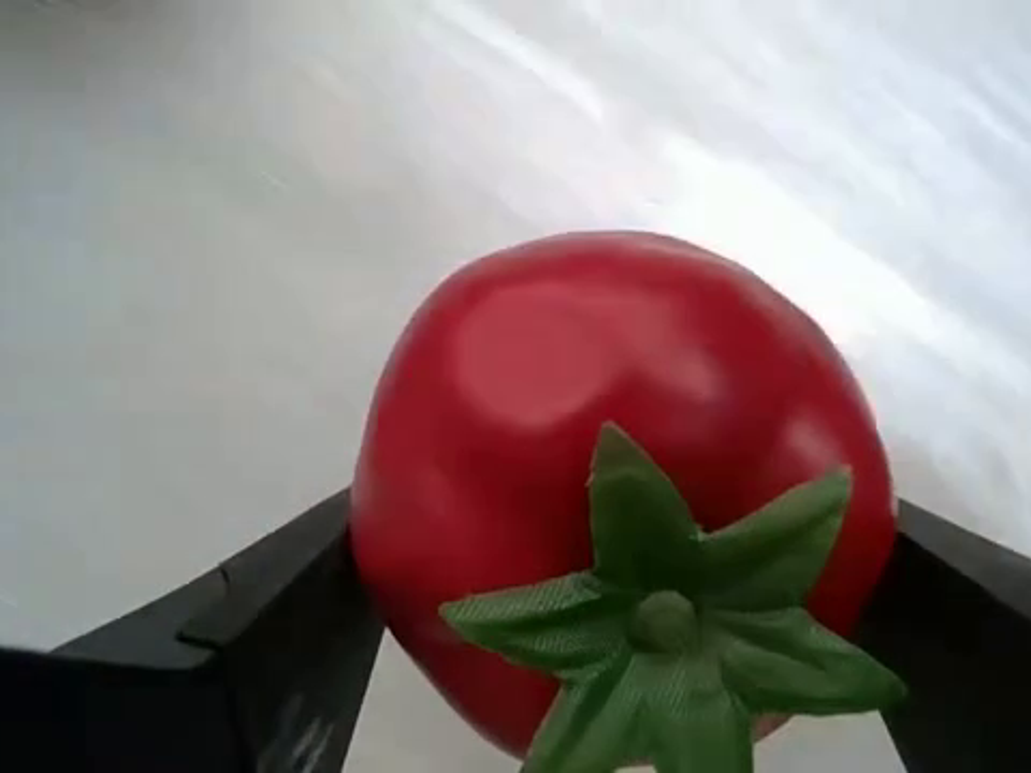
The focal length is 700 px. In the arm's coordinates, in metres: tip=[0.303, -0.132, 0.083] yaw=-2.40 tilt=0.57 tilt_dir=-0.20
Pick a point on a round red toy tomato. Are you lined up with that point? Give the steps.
Round red toy tomato: pixel (598, 451)
Where the gripper would land: (608, 508)
Gap right in the image ~ 0.010 m
Gap up in the image ~ 0.010 m
Image right, in the arm's axes = (cos(yaw), sin(yaw)) = (cos(-2.40), sin(-2.40)) = (-0.737, -0.675)
Image up, in the arm's axes = (-sin(yaw), cos(yaw)) = (0.675, -0.737)
Move = gap right * image right + gap up * image up = 0.010 * (-0.737, -0.675) + 0.010 * (0.675, -0.737) = (-0.001, -0.014) m
Goal = tip + move = (0.303, -0.132) + (-0.001, -0.014) = (0.302, -0.146) m
Distance to move = sqrt((-0.001)**2 + (-0.014)**2) = 0.014 m
Lined up (within 0.02 m)? 0.014 < 0.02, so yes
